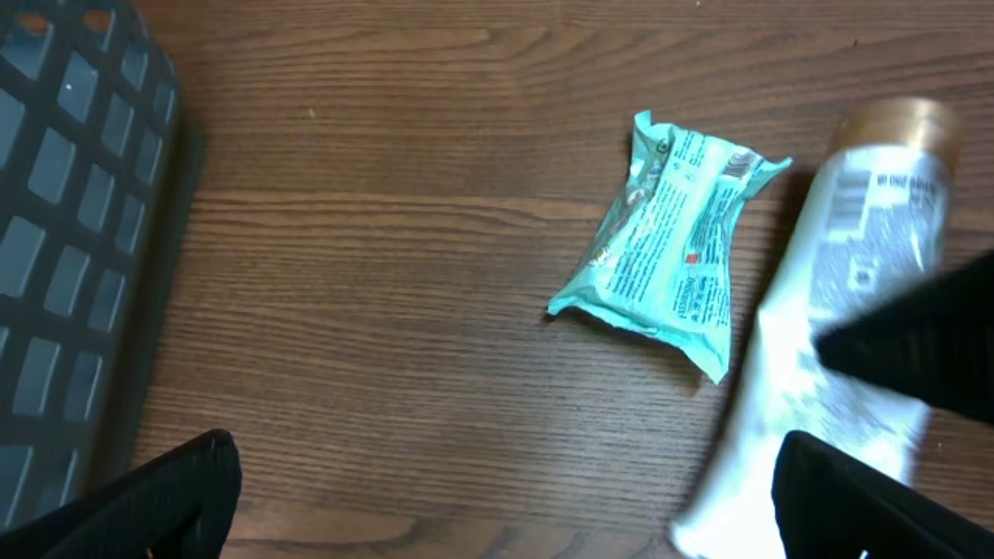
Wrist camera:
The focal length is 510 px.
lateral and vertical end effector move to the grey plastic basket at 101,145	left 16.2 cm, up 3.3 cm
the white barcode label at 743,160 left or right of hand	right
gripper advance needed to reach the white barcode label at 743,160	17.1 cm
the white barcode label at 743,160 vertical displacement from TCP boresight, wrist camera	up 1.8 cm
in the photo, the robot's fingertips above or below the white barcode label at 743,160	below
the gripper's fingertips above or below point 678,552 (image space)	above
